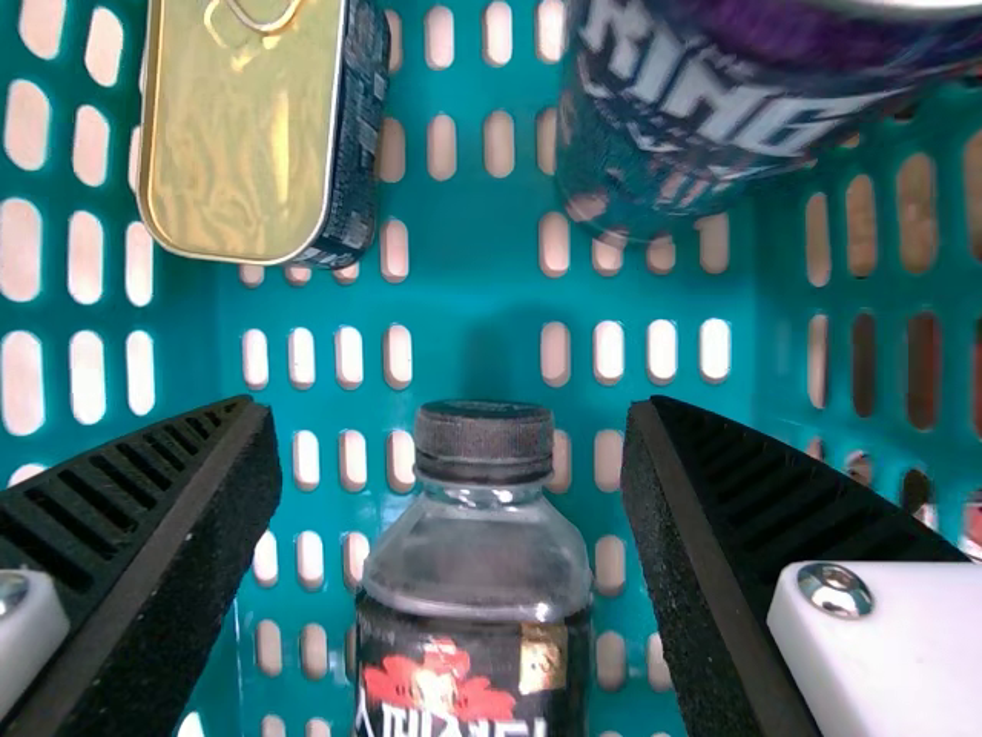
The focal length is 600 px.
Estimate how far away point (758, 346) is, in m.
0.203
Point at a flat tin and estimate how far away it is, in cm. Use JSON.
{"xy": [253, 129], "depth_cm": 16.4}
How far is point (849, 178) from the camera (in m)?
0.150
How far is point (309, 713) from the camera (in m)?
0.227
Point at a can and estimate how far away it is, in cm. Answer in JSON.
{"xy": [675, 138], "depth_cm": 9.2}
